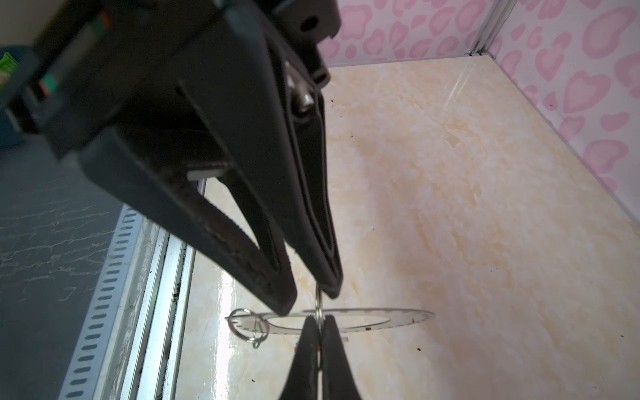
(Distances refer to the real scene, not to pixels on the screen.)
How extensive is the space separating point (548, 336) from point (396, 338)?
197 mm

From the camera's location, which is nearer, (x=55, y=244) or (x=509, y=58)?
(x=55, y=244)

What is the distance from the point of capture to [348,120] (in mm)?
481

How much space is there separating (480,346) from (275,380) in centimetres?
25.9

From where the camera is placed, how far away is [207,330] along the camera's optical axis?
294 millimetres

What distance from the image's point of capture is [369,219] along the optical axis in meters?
0.369

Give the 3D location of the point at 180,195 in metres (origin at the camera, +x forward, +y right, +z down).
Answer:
(0.067, -0.041, -0.001)

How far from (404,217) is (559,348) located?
0.779 ft

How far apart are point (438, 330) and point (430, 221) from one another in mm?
149

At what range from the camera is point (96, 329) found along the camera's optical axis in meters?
0.292

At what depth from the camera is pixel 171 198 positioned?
0.065m

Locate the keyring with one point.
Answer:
(264, 327)

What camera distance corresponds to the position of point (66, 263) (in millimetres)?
332

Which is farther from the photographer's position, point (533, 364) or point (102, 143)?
point (533, 364)

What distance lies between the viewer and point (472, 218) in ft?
1.212

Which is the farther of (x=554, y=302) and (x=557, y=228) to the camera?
(x=557, y=228)

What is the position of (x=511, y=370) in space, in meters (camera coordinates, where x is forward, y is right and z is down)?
(0.272, 0.236, 0.194)

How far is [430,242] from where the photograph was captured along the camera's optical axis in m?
0.349
